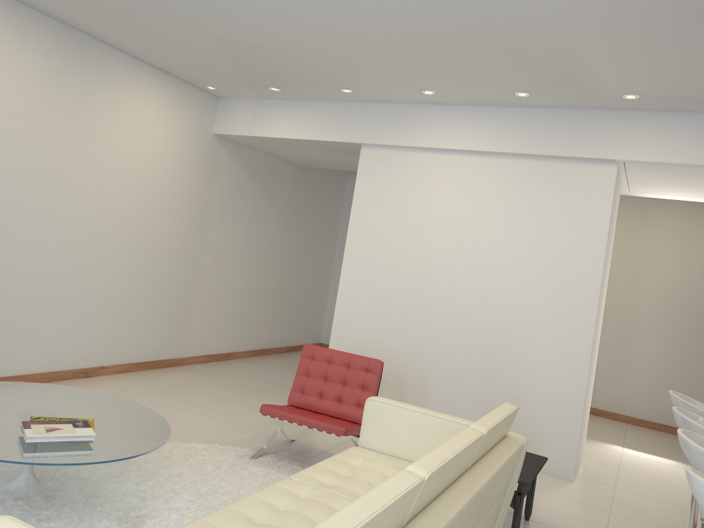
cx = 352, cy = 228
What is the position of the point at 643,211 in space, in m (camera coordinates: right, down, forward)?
(3.97, -0.23, 8.28)

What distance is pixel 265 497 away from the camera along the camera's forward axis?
275 centimetres

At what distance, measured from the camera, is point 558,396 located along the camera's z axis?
5.26 meters

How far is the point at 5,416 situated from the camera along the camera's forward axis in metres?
3.34

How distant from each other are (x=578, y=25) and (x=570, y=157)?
1889 mm

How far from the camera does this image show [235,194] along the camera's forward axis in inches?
303

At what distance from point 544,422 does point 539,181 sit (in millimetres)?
2132

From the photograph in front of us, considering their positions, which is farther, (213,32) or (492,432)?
(213,32)

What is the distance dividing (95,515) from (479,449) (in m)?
2.05

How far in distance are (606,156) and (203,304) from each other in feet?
15.8

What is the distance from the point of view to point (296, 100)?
6.71 meters

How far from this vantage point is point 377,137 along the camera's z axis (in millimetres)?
6227

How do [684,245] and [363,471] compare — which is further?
[684,245]

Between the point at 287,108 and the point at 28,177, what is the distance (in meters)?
2.73

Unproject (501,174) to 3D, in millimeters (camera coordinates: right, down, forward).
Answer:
(1401, -498, 5704)

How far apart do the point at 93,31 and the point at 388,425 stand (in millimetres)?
4255

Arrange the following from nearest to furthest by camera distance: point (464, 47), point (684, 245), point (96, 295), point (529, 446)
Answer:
1. point (464, 47)
2. point (529, 446)
3. point (96, 295)
4. point (684, 245)

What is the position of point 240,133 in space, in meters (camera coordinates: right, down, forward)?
(-1.28, -1.08, 7.00)

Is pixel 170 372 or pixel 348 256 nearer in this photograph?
pixel 348 256

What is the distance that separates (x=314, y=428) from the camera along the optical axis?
429 cm

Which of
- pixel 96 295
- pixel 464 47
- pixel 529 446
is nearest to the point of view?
pixel 464 47

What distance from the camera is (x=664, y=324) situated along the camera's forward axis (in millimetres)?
8003

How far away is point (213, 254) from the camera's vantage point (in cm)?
746
